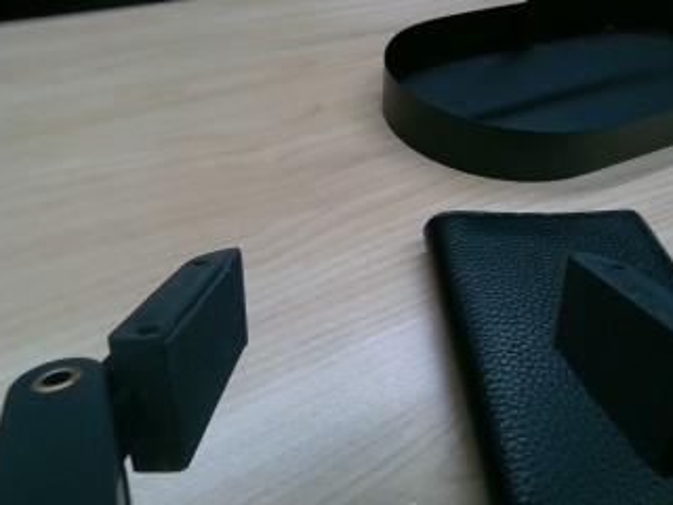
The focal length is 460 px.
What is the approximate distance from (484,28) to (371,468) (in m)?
0.32

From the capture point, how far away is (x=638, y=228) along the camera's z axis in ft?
0.61

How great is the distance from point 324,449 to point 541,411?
0.224 feet

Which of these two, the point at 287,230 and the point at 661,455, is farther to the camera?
the point at 287,230

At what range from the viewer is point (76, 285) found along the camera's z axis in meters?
0.19

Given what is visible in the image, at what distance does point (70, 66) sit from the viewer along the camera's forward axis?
33.4 cm

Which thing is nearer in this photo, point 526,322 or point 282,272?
point 526,322

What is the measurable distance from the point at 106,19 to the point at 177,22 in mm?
60

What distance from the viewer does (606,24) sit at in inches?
14.49

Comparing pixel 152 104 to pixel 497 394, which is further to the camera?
pixel 152 104

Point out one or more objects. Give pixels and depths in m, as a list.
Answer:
- case [531, 316]: 0.158 m

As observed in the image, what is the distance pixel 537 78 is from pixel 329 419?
280 mm

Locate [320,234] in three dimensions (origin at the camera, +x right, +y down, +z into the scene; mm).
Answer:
(-7, -8, 212)

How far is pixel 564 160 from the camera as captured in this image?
229 millimetres

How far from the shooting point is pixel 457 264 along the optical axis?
0.573ft

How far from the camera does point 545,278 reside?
169 mm

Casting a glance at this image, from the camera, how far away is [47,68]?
0.33m

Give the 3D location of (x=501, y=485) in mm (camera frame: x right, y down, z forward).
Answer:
(46, 65, 124)
